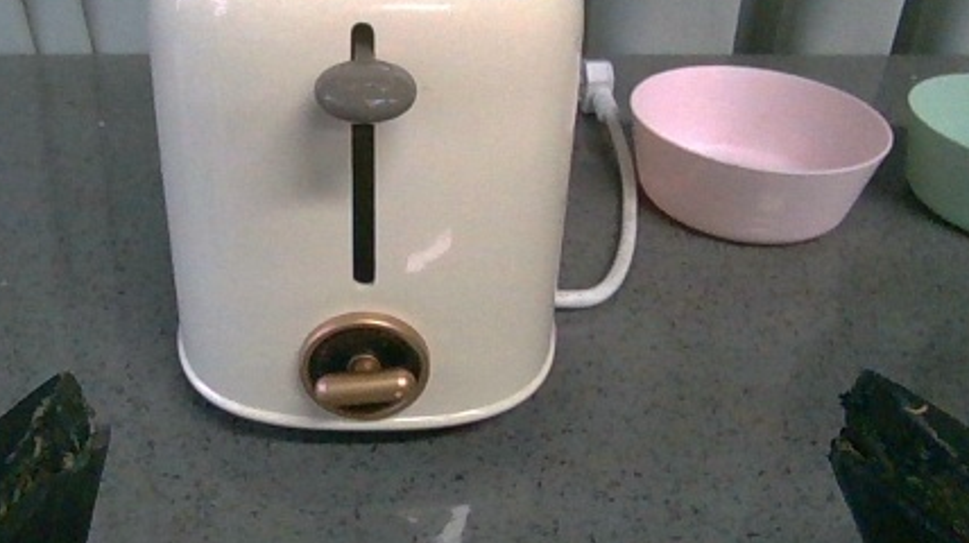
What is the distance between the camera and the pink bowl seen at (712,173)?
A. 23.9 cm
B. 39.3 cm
B.
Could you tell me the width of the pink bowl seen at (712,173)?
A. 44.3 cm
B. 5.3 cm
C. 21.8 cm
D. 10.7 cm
D.
